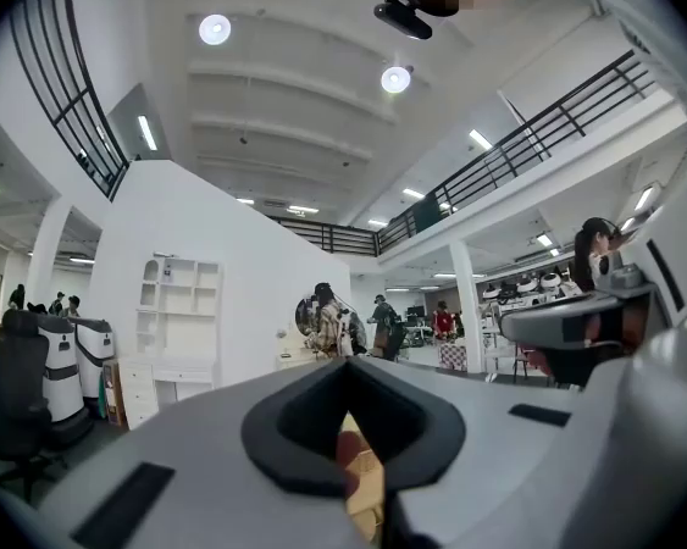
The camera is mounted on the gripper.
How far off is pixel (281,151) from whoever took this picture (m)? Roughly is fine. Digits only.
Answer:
4.8
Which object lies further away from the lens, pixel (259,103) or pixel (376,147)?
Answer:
pixel (376,147)
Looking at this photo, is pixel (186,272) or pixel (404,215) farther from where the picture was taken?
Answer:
pixel (404,215)
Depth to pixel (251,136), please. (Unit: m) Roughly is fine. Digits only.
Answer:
4.1
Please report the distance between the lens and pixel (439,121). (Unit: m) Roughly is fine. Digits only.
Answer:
3.2
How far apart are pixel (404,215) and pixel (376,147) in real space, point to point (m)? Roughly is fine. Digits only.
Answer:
2.7
